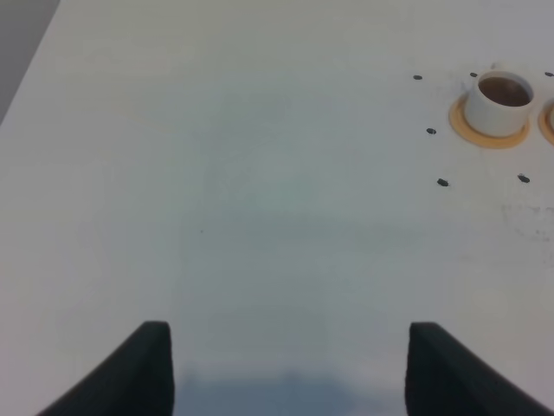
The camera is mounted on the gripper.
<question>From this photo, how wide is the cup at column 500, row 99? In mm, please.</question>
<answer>about 49 mm</answer>
